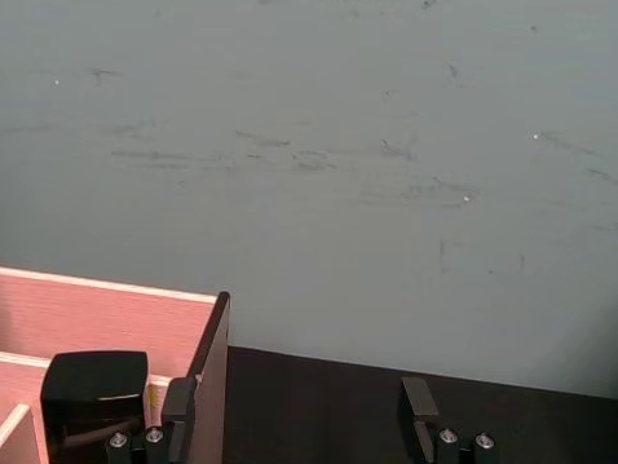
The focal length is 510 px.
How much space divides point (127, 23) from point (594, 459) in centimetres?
45.0

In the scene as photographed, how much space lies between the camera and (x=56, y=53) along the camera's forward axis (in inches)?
14.06

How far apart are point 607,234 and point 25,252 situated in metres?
0.474

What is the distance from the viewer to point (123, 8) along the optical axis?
0.343 metres

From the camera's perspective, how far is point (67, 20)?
34.7 cm

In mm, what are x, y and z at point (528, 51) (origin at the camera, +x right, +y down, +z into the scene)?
(144, -120, 345)

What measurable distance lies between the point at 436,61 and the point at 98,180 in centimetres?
26.9

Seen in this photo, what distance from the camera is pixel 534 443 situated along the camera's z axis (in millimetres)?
375

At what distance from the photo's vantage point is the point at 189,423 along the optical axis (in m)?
0.145

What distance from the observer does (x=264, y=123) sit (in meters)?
0.372

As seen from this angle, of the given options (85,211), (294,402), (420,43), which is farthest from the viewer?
(85,211)

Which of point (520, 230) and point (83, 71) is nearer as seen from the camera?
point (83, 71)

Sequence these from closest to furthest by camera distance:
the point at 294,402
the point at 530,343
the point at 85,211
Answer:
1. the point at 294,402
2. the point at 85,211
3. the point at 530,343

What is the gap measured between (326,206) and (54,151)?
219mm

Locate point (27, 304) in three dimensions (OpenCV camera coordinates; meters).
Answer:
(-0.154, 0.040, 0.267)

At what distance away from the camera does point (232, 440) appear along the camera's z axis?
345 millimetres

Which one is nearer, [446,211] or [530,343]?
[446,211]

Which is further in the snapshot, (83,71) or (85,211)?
(85,211)

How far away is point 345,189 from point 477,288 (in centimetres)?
13.7

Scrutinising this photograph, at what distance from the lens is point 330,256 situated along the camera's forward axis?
0.415 metres

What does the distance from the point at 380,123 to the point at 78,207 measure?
0.825ft

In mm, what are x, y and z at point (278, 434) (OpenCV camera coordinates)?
(-21, 142, 353)

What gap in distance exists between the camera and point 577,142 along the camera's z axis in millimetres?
369
